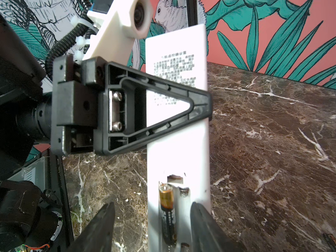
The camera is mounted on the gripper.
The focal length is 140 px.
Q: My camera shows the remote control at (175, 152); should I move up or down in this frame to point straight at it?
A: up
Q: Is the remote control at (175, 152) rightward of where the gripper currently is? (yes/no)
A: Yes
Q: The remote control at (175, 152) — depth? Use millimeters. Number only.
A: 106
